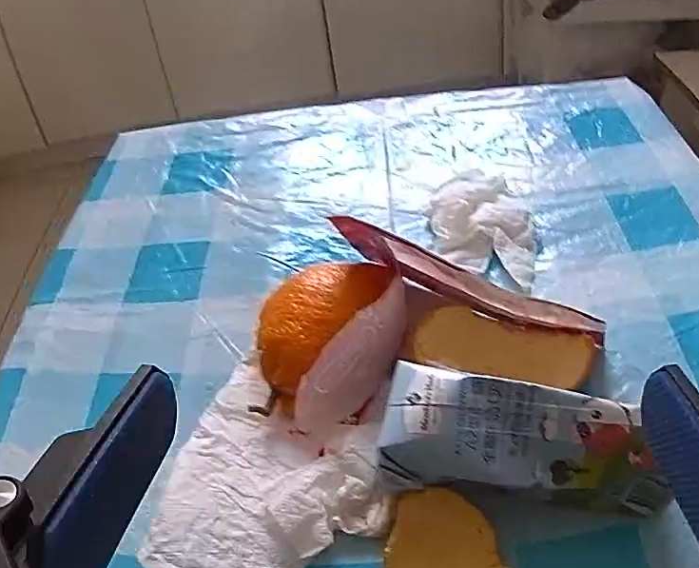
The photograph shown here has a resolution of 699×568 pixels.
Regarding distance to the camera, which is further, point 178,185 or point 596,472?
point 178,185

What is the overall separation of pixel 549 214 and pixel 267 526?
0.261m

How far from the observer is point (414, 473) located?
220 millimetres

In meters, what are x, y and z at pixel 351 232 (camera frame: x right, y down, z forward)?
(0.001, -0.027, 0.313)

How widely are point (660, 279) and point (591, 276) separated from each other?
0.043m

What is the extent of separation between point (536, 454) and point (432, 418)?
0.144ft

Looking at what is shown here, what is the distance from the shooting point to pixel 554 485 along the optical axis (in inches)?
8.31

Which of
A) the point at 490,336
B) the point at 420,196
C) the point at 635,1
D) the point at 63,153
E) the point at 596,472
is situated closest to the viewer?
the point at 596,472

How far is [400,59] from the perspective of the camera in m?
1.154

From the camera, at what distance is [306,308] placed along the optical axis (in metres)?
0.294

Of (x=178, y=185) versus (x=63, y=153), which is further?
(x=63, y=153)

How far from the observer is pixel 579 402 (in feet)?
0.683

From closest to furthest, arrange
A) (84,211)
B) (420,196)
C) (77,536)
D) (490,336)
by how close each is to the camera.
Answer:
1. (77,536)
2. (490,336)
3. (420,196)
4. (84,211)

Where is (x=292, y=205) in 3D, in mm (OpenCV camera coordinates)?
(-41, -56, 415)

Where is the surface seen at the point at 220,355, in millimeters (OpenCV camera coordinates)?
(-74, 42, 329)

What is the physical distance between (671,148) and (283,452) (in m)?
0.357

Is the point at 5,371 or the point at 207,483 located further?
the point at 5,371

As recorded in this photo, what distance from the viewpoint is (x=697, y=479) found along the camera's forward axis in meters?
0.082

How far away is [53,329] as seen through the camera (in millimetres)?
357

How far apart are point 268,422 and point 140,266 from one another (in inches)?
6.56

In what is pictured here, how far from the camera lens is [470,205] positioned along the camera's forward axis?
36.2 centimetres

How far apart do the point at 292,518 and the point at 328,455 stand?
0.038m

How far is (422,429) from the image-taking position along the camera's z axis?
218 mm
